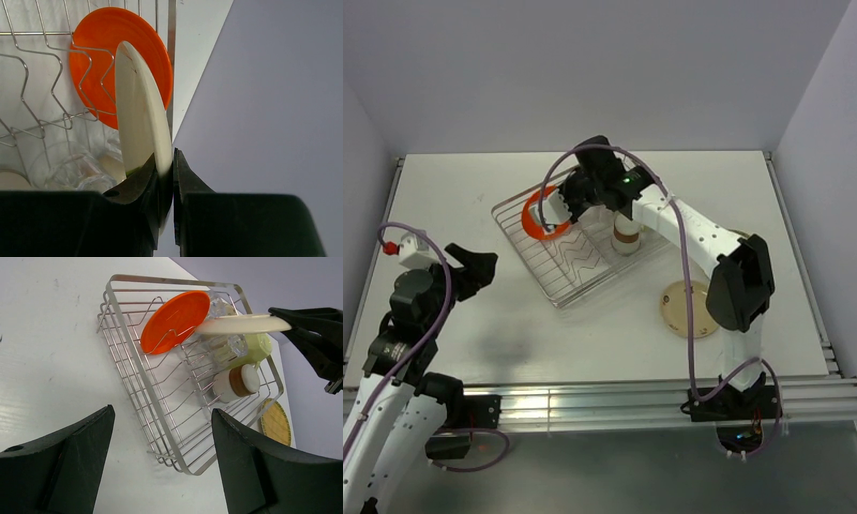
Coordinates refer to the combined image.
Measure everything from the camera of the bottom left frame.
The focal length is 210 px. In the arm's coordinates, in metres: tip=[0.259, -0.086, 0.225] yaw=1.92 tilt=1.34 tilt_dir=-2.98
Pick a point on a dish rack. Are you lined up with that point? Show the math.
Dish rack: pixel (177, 281)
Going straight down, the gripper lands at: (74, 441)
Error right in the picture ≈ 0.096 m
Error up in the picture ≈ 0.287 m
Picture right, in the arm's axes = (cos(yaw), sin(yaw)) = (cos(1.92), sin(1.92)) = (-0.342, 0.940)
Picture up, in the arm's axes = (-sin(yaw), cos(yaw)) = (-0.940, -0.342)
Move = error right × picture right + error up × picture up = 0.096 × (-0.342, 0.940) + 0.287 × (-0.940, -0.342) = (-0.303, -0.008) m
Goal = tip + move = (0.259, -0.086) + (-0.303, -0.008) = (-0.044, -0.094) m
Distance to move = √((-0.303)² + (-0.008)²) = 0.303 m
Lined up (within 0.02 m)? 0.303 ≥ 0.02, so no
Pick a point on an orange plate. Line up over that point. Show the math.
Orange plate: pixel (174, 321)
Going straight down, the gripper lands at: (74, 441)
Error right in the picture ≈ 0.098 m
Error up in the picture ≈ 0.202 m
Picture right, in the arm's axes = (cos(yaw), sin(yaw)) = (cos(1.92), sin(1.92)) = (-0.342, 0.940)
Picture up, in the arm's axes = (-sin(yaw), cos(yaw)) = (-0.940, -0.342)
Move = error right × picture right + error up × picture up = 0.098 × (-0.342, 0.940) + 0.202 × (-0.940, -0.342) = (-0.223, 0.023) m
Goal = tip + move = (0.259, -0.086) + (-0.223, 0.023) = (0.036, -0.063) m
Distance to move = √((-0.223)² + 0.023²) = 0.224 m
Lined up before the move (within 0.02 m)? 0.224 ≥ 0.02, so no
